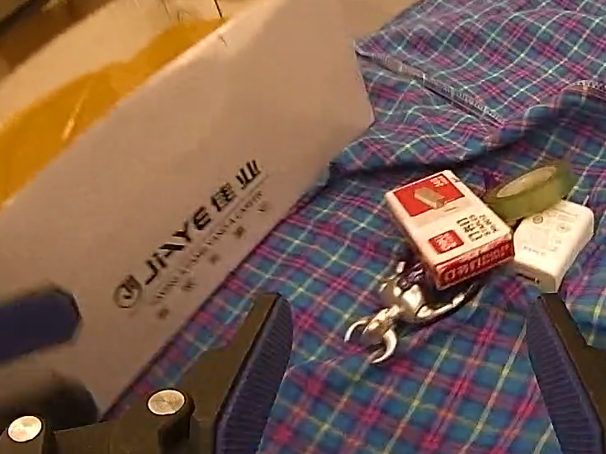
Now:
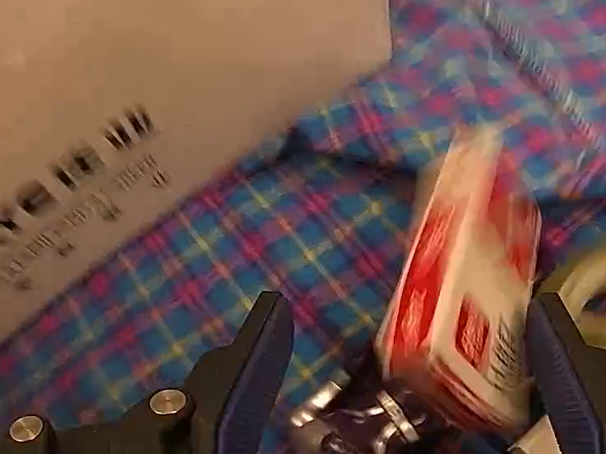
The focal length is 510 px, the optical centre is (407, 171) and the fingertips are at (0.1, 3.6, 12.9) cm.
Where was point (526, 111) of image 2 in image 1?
[461, 120]
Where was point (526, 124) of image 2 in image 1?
[462, 125]
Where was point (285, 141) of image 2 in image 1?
[329, 173]
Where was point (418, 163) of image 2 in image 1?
[409, 160]
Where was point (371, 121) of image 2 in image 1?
[375, 146]
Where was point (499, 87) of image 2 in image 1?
[442, 113]
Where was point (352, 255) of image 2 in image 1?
[385, 217]
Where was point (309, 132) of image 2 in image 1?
[341, 162]
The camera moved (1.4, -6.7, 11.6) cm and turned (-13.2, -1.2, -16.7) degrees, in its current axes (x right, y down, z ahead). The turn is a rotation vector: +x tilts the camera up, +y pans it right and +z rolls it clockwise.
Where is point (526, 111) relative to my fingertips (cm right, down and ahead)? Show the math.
Same point in image 1: (461, 120)
Lens distortion: small
Without the rotation = (461, 120) rotated by (13.2, 1.2, 16.7) degrees = (505, 18)
Disparity in y = 18 - 111 = -93 px
Pixels from centre = 18 - 171 = -153 px
Depth = (focal length × move down - pixels from centre × move ahead) / disparity = (510 × (-6.7) - (-153) × 11.6) / (-93) = (-3417 - (-1774.8)) / (-93) = -1642.2 / (-93) = 17.7 cm
Right of the camera = (x - centre x) × depth / focal length = (526 - 407) × 17.7 / 510 = 4.1 cm
Down from the camera = (y - centre y) × depth / focal length = (111 - 171) × 17.7 / 510 = -2.1 cm
Offset = (right, down, depth) - fingertips = (4.1, -2.1, 17.7) - (0.1, 3.6, 12.9) = (4.0, -5.7, 4.8) cm
Would the fingertips close on that exact spot? no
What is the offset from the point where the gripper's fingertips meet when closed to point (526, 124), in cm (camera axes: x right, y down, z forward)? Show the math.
Same point in image 1: (462, 125)
Lens distortion: small
Without the rotation = (462, 125) rotated by (13.2, 1.2, 16.7) degrees = (504, 24)
Disparity in y = 24 - 124 = -100 px
Pixels from centre = 24 - 171 = -147 px
Depth = (focal length × move down - pixels from centre × move ahead) / disparity = (510 × (-6.7) - (-147) × 11.6) / (-100) = (-3417 - (-1705.2)) / (-100) = -1711.8 / (-100) = 17.1 cm
Right of the camera = (x - centre x) × depth / focal length = (526 - 407) × 17.1 / 510 = 4.0 cm
Down from the camera = (y - centre y) × depth / focal length = (124 - 171) × 17.1 / 510 = -1.6 cm
Offset = (right, down, depth) - fingertips = (4.0, -1.6, 17.1) - (0.1, 3.6, 12.9) = (3.9, -5.2, 4.2) cm
Would the fingertips close on that exact spot? no
